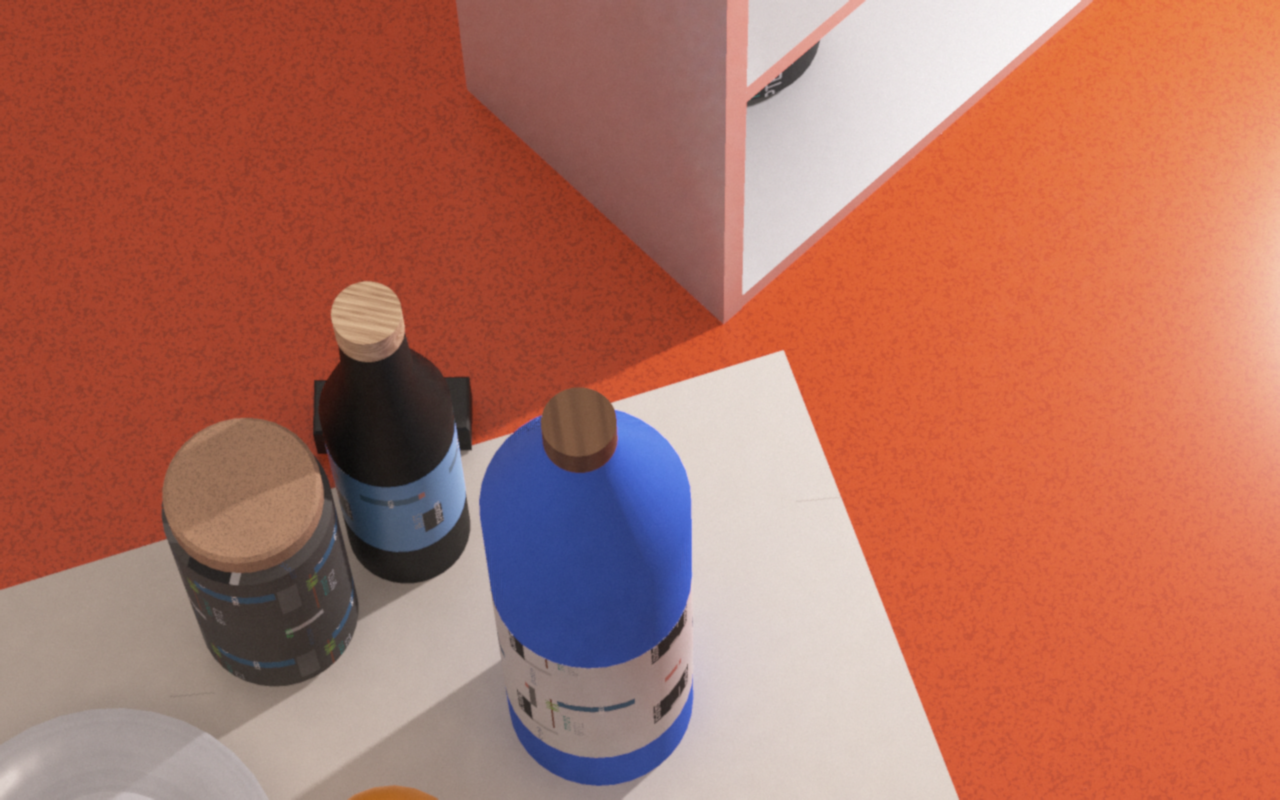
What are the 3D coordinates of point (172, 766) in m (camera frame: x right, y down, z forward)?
(-0.219, 0.172, 1.586)

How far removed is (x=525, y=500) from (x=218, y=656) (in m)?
0.29

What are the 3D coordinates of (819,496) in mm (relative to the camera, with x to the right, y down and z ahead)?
(88, 47, 1652)

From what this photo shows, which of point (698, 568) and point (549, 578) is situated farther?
point (698, 568)

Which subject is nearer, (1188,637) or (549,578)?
(549,578)

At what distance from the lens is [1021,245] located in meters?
1.71

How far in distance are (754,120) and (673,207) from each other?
0.11 m

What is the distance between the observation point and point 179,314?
1701 millimetres

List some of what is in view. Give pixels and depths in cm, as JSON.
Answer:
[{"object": "jar", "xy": [260, 551], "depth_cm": 147.8}]

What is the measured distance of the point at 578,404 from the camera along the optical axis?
1331 mm

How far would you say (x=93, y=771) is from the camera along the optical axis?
158.9cm

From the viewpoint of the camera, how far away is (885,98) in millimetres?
1733

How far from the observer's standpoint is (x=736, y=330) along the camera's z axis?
169.2 centimetres

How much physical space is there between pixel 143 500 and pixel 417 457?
0.674 feet

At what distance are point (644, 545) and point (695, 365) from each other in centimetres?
32.0

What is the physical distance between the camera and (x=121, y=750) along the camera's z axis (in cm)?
158.9

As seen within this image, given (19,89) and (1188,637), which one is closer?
(1188,637)

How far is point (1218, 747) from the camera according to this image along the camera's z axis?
1593 mm
